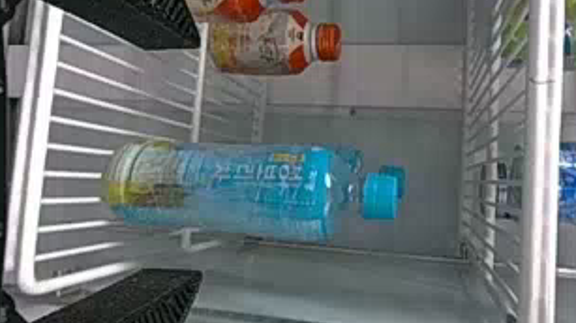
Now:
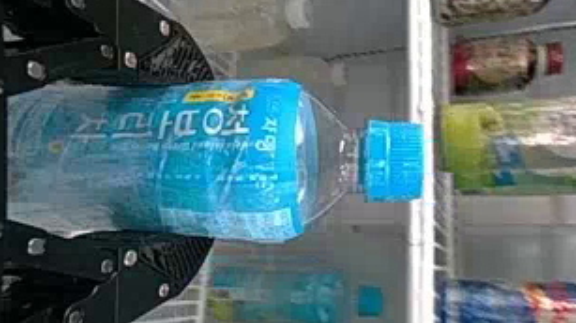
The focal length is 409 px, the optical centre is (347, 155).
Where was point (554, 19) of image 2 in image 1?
out of view
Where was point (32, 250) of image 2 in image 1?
on the gripper
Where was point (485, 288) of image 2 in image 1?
out of view
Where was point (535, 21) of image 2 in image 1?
out of view
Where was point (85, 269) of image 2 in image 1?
on the gripper
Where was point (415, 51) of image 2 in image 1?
out of view
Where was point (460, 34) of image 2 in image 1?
out of view
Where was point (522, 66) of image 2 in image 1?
out of view
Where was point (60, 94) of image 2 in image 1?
out of view
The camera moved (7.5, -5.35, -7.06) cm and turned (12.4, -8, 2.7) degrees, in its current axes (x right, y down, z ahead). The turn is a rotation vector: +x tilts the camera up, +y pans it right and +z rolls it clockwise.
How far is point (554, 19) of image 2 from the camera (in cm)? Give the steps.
In image 1: out of view, so can't triangulate
Estimated depth ≈ 55.6 cm
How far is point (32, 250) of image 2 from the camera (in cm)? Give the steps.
In image 1: it moves with the camera, so can't triangulate
Estimated depth ≈ 9.6 cm
